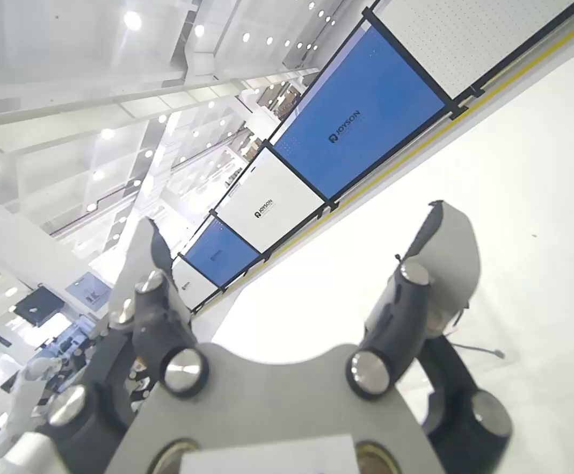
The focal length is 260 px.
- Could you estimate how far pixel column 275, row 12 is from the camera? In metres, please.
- It's roughly 6.313 metres from the lens.
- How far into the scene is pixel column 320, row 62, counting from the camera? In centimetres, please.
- That's 813.8 centimetres.
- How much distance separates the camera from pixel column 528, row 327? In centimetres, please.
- Estimated at 18.1 centimetres.
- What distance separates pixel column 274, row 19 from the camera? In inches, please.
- Approximately 255.7 inches.
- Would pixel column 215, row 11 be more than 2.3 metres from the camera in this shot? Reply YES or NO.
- YES
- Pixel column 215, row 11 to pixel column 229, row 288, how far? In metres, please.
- About 6.476 metres, straight-line.
